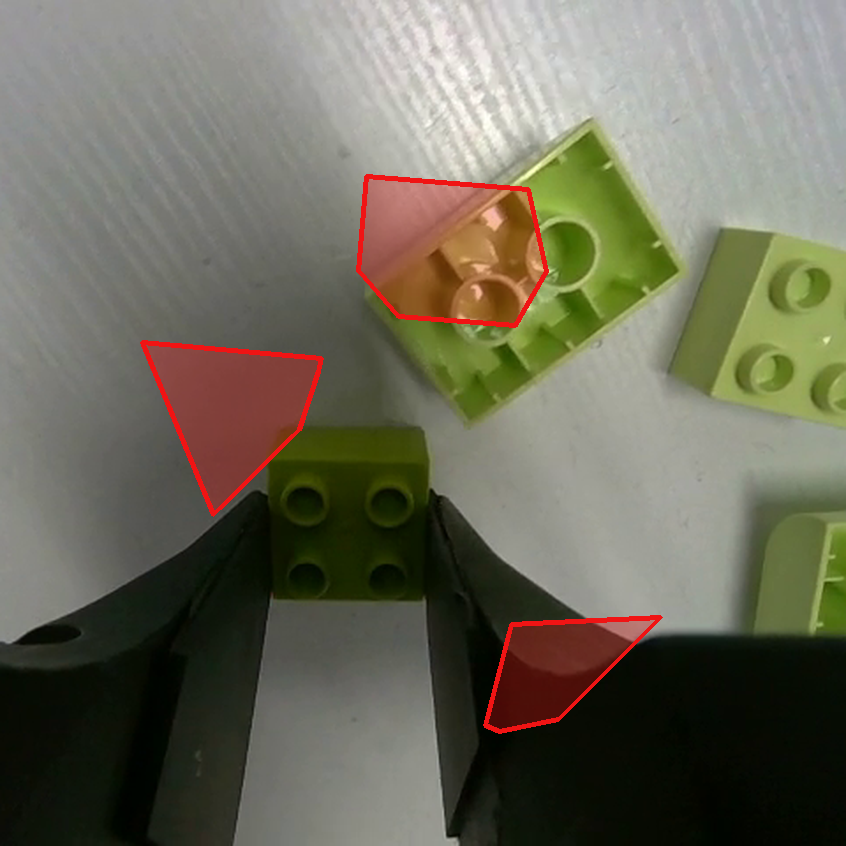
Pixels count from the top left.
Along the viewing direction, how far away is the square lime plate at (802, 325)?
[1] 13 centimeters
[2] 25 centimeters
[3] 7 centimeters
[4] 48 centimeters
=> [1]
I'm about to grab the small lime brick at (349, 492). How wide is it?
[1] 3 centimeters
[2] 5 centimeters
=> [1]
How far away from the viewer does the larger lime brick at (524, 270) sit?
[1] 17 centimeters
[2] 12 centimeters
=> [2]
